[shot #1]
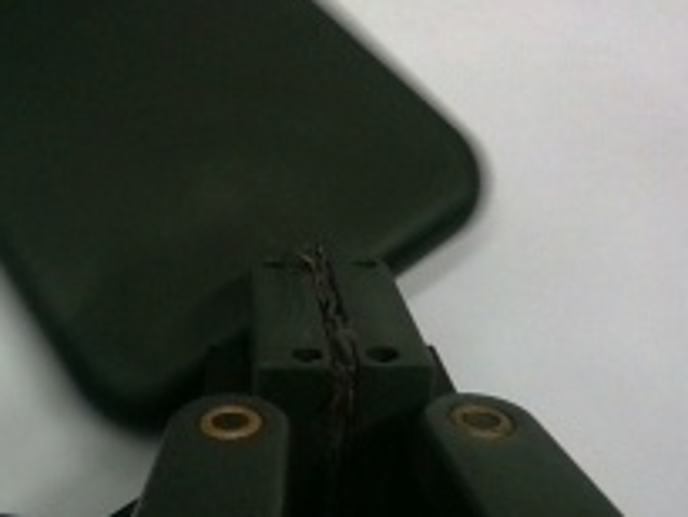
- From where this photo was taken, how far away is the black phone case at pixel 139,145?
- About 17.2 centimeters from the camera.
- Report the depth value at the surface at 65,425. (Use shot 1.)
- I'd say 13.5 centimeters.
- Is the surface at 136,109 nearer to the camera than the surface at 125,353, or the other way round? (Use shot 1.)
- Should be the surface at 125,353.
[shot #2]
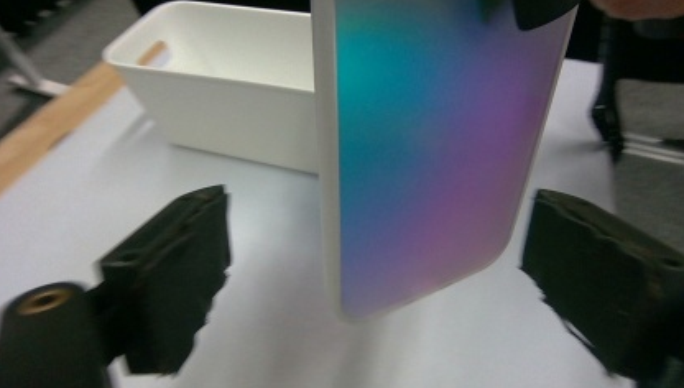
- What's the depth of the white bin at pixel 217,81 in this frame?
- Roughly 24.7 centimeters.
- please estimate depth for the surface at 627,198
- Approximately 97.5 centimeters.
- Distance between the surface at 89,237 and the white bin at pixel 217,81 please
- Approximately 16.8 centimeters.
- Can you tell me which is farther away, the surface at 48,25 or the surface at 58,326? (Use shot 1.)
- Probably the surface at 48,25.
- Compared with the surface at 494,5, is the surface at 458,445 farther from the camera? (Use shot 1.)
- No
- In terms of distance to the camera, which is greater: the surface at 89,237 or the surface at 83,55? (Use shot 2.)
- The surface at 83,55 is the more distant one.
